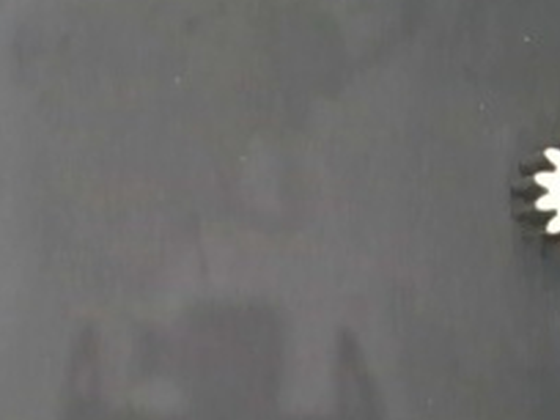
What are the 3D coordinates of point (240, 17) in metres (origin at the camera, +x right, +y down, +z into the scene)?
(-0.018, -0.079, 0.385)

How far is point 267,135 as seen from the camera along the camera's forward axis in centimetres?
38.2

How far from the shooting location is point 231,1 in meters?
0.385

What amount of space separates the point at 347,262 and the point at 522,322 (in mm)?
76

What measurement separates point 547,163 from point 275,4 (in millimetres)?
126

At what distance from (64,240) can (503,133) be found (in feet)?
0.614

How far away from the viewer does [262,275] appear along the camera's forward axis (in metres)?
0.378

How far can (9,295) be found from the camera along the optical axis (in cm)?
37.0

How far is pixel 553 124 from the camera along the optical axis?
15.35 inches

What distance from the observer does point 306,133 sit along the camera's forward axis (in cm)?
38.3

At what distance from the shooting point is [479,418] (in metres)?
0.380

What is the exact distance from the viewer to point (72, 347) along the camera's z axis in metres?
0.371

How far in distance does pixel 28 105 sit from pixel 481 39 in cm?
18.9

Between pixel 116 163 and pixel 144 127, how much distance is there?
0.019 meters

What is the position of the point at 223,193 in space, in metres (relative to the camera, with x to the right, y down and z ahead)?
(-0.025, -0.006, 0.379)

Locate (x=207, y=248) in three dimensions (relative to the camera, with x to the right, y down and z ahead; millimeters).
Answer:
(-32, 16, 377)

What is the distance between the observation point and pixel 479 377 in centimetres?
38.1

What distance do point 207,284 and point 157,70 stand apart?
0.303ft
